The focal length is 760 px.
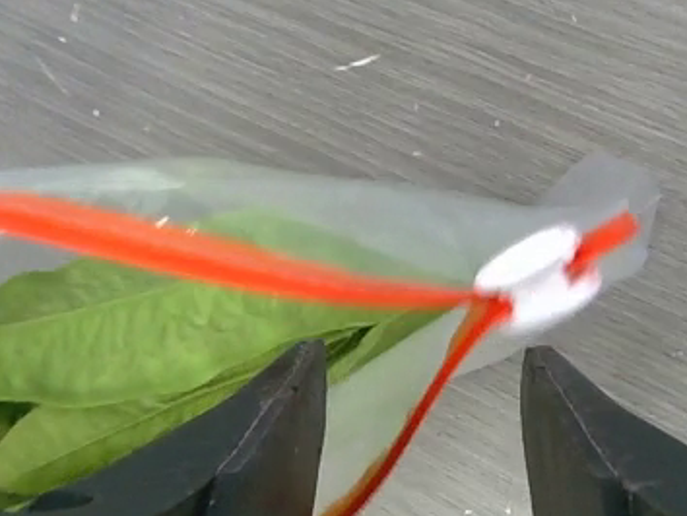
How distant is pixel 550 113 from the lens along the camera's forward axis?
359 mm

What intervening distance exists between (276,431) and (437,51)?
314mm

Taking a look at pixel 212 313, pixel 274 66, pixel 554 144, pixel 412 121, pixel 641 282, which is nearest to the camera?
pixel 212 313

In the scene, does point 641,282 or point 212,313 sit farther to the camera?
point 641,282

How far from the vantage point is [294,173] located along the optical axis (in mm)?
400

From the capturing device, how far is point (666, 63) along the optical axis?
0.343m

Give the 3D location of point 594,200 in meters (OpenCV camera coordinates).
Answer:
(0.117, -0.027, 0.345)

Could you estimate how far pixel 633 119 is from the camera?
1.129 feet

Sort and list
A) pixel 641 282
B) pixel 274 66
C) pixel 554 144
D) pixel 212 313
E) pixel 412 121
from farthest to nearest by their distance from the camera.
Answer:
1. pixel 274 66
2. pixel 412 121
3. pixel 554 144
4. pixel 641 282
5. pixel 212 313

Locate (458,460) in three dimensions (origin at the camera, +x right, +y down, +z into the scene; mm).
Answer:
(54, 94, 349)

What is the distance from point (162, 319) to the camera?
0.758 ft

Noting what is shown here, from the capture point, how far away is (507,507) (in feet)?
1.109

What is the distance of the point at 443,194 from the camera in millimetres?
358

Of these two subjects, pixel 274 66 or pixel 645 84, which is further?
pixel 274 66

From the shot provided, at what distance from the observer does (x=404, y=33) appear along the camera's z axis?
0.394 meters

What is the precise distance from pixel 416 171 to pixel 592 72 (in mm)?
98

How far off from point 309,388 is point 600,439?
56mm

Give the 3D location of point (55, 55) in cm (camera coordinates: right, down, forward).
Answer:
(-16.9, -12.0, 47.4)

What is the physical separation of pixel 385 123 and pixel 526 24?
0.086m

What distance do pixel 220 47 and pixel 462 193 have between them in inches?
6.50

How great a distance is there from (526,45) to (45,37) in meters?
0.291

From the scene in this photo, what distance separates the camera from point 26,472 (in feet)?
0.764

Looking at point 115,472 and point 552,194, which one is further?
point 552,194
